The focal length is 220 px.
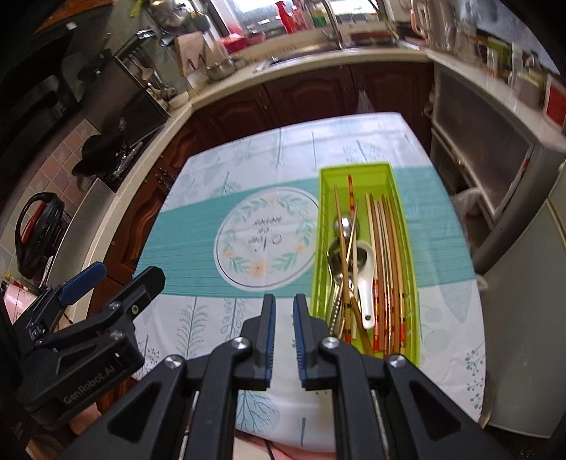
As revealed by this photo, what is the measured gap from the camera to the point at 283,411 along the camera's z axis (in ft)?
0.649

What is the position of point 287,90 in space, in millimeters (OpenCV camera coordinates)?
(17, -591, 783)

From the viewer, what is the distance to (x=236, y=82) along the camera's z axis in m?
0.771

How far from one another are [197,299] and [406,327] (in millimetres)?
318

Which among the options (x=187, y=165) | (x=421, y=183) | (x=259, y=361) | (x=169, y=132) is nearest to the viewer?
(x=259, y=361)

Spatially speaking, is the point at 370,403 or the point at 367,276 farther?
the point at 367,276

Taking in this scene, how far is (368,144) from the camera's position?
1.382 ft

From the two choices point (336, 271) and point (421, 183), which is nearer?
point (336, 271)

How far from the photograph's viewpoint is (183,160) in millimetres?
803

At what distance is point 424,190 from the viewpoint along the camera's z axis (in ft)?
1.025

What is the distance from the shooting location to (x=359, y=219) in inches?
12.59

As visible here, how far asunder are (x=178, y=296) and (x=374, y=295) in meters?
0.326

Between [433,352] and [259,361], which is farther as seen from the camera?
[433,352]

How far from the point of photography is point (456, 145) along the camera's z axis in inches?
22.95

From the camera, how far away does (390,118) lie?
459mm

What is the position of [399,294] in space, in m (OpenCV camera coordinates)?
(0.144, 0.078, 0.232)

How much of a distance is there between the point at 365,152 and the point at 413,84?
65.6 cm

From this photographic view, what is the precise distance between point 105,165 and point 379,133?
0.988m

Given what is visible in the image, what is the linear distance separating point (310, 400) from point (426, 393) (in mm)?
215

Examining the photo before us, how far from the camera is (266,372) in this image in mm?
67

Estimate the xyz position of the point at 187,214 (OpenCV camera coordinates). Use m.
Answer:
(-0.227, -0.039, 0.481)

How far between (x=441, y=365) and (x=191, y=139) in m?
1.066

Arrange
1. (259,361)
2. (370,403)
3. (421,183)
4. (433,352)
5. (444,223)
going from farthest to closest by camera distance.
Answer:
(421,183) → (444,223) → (433,352) → (259,361) → (370,403)
